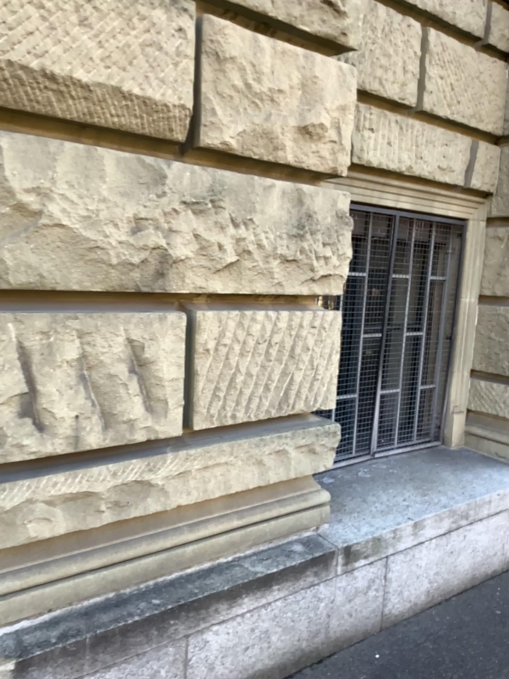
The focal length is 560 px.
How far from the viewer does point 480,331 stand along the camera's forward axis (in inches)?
148

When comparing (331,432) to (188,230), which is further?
(331,432)

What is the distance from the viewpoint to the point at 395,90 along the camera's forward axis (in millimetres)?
2980

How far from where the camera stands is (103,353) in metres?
1.79

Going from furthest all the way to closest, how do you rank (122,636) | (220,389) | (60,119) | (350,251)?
1. (350,251)
2. (220,389)
3. (122,636)
4. (60,119)

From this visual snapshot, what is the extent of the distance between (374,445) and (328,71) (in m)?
2.21

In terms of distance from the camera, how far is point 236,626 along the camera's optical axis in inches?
83.4

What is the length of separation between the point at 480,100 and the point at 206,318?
2526 mm

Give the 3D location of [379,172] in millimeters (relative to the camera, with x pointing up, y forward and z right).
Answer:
(863, 3018, 680)

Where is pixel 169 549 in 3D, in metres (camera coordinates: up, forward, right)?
(-0.81, 2.08, -0.31)

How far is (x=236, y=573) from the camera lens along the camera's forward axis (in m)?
2.13

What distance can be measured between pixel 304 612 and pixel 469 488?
1269 millimetres

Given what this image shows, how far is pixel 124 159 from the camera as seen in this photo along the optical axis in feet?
5.83

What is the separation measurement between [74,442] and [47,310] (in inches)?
16.8

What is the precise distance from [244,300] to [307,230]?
38 centimetres

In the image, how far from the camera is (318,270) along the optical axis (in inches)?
90.7

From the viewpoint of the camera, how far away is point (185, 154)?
1998 mm

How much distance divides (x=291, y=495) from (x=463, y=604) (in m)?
1.25

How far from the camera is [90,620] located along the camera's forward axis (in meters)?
1.80

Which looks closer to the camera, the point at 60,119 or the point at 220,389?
the point at 60,119

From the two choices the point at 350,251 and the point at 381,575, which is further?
the point at 350,251

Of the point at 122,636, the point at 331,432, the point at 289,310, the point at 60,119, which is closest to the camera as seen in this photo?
the point at 60,119

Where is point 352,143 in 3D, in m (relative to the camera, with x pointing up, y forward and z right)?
(0.94, 2.77, 0.49)
